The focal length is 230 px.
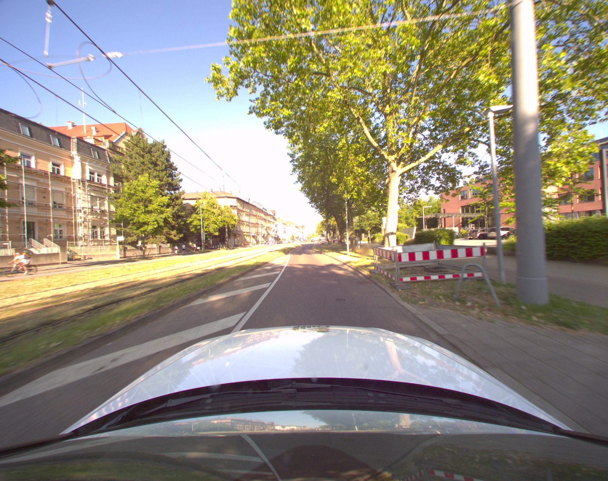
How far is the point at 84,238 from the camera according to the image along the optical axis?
112 feet

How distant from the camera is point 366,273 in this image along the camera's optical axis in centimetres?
967

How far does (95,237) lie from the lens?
34787mm

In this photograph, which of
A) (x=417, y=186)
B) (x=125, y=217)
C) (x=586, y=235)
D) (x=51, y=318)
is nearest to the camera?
(x=51, y=318)

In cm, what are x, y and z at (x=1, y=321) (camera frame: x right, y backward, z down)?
(-686, -508, 182)

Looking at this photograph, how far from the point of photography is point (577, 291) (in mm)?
5104

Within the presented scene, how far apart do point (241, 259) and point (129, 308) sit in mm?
14365

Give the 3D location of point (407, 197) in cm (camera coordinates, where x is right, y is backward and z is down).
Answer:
(790, -1804, -327)

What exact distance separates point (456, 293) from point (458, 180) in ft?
43.5

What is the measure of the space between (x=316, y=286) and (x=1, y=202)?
2483 centimetres

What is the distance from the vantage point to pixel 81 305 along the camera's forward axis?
6060mm

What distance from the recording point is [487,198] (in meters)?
37.9

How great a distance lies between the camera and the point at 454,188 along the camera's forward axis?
16001 mm

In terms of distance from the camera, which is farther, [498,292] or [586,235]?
[586,235]

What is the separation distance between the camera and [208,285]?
312 inches

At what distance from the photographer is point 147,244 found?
38942mm

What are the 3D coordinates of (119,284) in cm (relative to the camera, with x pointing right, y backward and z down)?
(-793, -957, 186)

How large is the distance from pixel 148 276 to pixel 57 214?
110 ft

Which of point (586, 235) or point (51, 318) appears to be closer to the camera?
point (51, 318)

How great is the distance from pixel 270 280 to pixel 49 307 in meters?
6.20

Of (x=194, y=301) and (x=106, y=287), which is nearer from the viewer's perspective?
(x=194, y=301)

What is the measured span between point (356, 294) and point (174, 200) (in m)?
43.6

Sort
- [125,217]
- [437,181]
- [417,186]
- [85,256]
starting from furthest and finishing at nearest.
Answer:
[85,256], [125,217], [417,186], [437,181]
